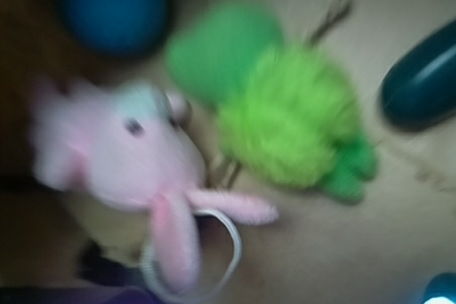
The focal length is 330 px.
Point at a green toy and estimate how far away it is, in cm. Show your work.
Location: (286, 105)
Opposite edges: (235, 158), (319, 51)
Span in the image = √((319 − 235)² + (158 − 51)²) = 136 px
Real span ≈ 4.0 cm
Distance from the camera = focal length × real span ÷ span in the image = 330 × 4.0 ÷ 136 = 9.7 cm
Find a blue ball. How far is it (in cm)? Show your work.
Location: (114, 4)
Opposite edges: (60, 1), (167, 1)
Span in the image = 167 − 60 = 107 px
Real span ≈ 3.8 cm
Distance from the camera = focal length × real span ÷ span in the image = 330 × 3.8 ÷ 107 = 11.7 cm
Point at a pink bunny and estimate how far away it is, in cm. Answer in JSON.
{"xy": [107, 143], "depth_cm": 10.0}
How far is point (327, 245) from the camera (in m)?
0.13
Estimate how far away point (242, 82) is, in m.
0.09
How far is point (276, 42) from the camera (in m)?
0.10
